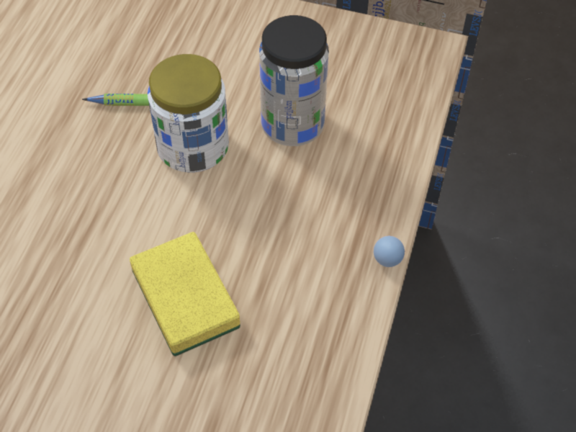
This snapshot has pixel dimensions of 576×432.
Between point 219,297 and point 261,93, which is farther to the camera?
point 261,93

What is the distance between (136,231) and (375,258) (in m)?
0.259

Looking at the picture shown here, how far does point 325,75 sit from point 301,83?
0.037 metres

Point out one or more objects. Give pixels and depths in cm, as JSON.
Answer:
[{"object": "ball", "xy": [389, 251], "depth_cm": 96.6}, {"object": "jar", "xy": [293, 80], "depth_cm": 98.4}]

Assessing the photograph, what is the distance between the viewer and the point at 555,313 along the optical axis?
173.7 centimetres

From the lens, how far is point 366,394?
0.908 meters

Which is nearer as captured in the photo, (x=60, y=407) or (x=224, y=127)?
(x=60, y=407)

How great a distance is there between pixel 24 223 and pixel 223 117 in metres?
0.245

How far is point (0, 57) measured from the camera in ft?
3.803

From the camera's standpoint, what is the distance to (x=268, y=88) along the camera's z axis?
1.012 meters

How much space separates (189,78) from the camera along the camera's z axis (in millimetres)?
987

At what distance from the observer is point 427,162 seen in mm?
1071

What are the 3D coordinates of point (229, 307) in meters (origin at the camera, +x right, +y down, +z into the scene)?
(-0.058, 0.091, 0.932)

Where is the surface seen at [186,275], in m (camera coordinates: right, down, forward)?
(-0.104, 0.060, 0.953)

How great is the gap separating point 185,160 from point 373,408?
758mm

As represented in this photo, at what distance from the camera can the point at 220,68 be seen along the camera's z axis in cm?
115.2

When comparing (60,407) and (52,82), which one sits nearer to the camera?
(60,407)

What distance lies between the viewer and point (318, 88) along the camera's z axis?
1.012 metres
